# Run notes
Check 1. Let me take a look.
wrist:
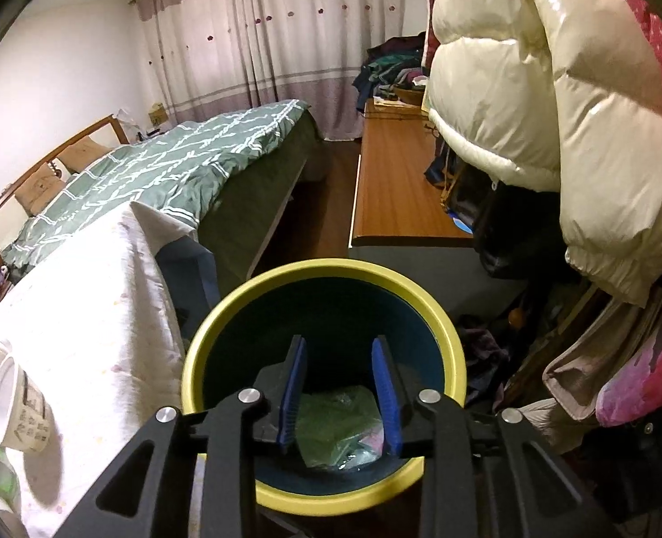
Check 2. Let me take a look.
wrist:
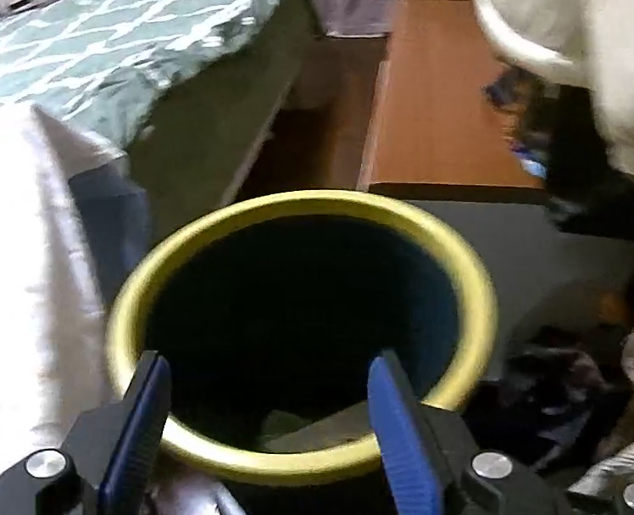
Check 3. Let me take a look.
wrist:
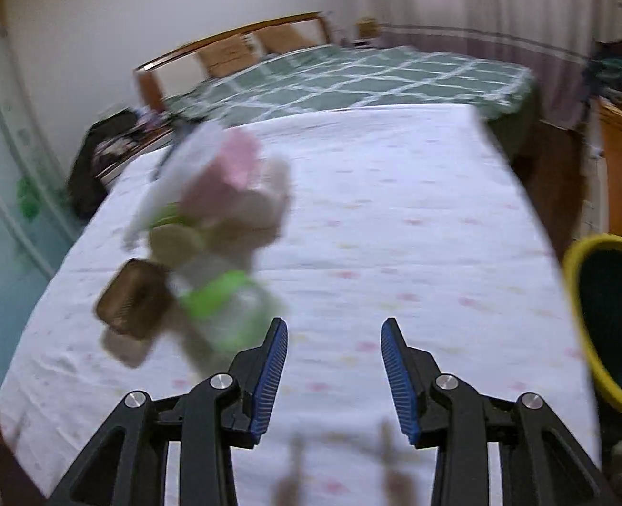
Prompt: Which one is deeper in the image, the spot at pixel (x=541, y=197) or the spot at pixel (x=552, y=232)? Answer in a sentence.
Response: My answer is the spot at pixel (x=541, y=197).

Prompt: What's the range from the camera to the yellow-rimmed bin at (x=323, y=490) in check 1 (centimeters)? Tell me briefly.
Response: Close to 14.8 cm.

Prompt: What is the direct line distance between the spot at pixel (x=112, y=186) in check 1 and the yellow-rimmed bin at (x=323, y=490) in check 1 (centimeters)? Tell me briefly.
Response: Estimated: 173.6 cm.

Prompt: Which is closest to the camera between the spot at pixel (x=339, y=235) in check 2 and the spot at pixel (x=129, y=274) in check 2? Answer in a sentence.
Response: It looks like the spot at pixel (x=339, y=235) in check 2 is nearer.

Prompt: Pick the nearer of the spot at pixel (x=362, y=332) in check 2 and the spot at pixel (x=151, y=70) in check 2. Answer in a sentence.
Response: That would be the spot at pixel (x=362, y=332) in check 2.

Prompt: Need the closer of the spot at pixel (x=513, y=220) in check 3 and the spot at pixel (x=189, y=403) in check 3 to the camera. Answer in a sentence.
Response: The spot at pixel (x=189, y=403) in check 3 is closest.

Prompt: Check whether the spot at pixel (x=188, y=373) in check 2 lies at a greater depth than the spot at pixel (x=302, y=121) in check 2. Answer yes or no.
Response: No

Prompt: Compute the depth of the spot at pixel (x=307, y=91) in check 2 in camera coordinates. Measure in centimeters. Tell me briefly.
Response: About 234.8 cm.

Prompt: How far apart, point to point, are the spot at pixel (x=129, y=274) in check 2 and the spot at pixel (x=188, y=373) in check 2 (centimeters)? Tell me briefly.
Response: Approximately 34.9 cm.

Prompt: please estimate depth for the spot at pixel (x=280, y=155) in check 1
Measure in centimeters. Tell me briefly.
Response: Depth: 131.1 cm.

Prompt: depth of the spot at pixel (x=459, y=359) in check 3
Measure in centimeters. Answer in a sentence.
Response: It's about 14.9 cm away.

